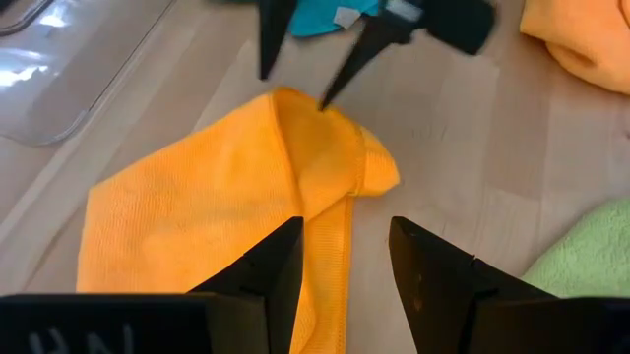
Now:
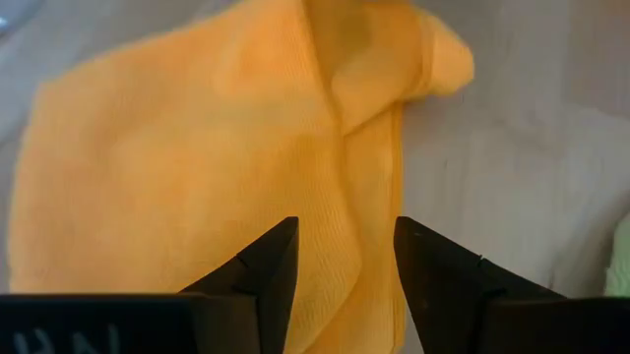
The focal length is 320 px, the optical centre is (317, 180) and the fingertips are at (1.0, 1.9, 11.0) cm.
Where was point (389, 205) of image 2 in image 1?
[341, 274]
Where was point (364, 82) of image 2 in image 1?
[322, 183]
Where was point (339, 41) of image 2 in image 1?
[304, 148]
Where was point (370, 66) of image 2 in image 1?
[326, 168]
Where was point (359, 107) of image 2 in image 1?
[319, 200]
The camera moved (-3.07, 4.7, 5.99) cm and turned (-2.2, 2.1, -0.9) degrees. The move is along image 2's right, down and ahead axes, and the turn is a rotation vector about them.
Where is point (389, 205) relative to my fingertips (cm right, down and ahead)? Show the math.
In image 1: (341, 274)
Lens distortion: small
With the camera's turn undone = (341, 274) rotated by (2.2, -2.1, 0.9) degrees = (328, 261)
Disparity in x = 328 - 389 = -61 px
Pixels from centre = 328 - 317 = 11 px
Depth = (focal length × move right - pixels from centre × move ahead) / disparity = (320 × (-3.07) - 11 × 5.99) / (-61) = (-982.4 - 65.89) / (-61) = -1048.29 / (-61) = 17.2 cm
Right of the camera = (x - centre x) × depth / focal length = (389 - 317) × 17.2 / 320 = 3.9 cm
Down from the camera = (y - centre y) × depth / focal length = (205 - 180) × 17.2 / 320 = 1.3 cm
Offset = (right, down, depth) - fingertips = (3.9, 1.3, 17.2) - (1.0, 1.9, 11.0) = (2.9, -0.6, 6.2) cm
Between the fingers? no
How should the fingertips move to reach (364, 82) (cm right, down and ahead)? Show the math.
In image 1: (322, 183)
Lens distortion: small
With the camera's turn undone = (322, 183) rotated by (2.2, -2.1, 0.9) degrees = (310, 171)
Disparity in y = 171 - 82 = 89 px
Pixels from centre = 171 - 180 = -9 px
Depth = (focal length × move down - pixels from centre × move ahead) / disparity = (320 × 4.7 - (-9) × 5.99) / 89 = (1504 - (-53.91)) / 89 = 1557.91 / 89 = 17.5 cm
Right of the camera = (x - centre x) × depth / focal length = (364 - 317) × 17.5 / 320 = 2.6 cm
Down from the camera = (y - centre y) × depth / focal length = (82 - 180) × 17.5 / 320 = -5.4 cm
Offset = (right, down, depth) - fingertips = (2.6, -5.4, 17.5) - (1.0, 1.9, 11.0) = (1.6, -7.3, 6.5) cm
Between the fingers? no
